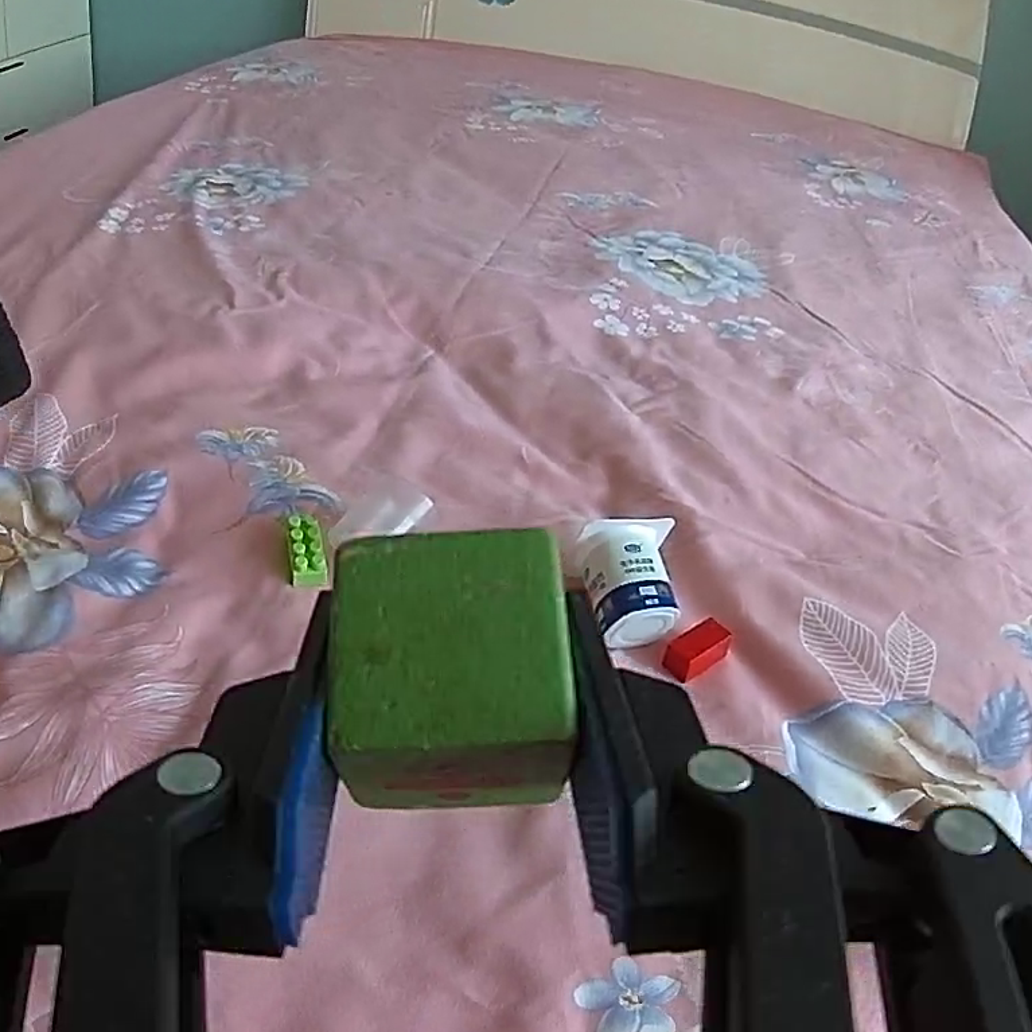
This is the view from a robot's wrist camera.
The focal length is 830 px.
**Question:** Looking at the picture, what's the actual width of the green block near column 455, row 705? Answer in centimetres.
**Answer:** My estimate is 2.9 centimetres.

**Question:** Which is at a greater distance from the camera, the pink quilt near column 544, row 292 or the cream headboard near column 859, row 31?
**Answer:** The cream headboard is more distant.

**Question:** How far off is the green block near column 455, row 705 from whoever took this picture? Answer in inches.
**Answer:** 3.7 inches.

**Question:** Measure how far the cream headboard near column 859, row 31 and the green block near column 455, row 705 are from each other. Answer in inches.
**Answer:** Looks like 83.8 inches.

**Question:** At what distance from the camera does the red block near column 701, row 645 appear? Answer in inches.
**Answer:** Looks like 18.3 inches.

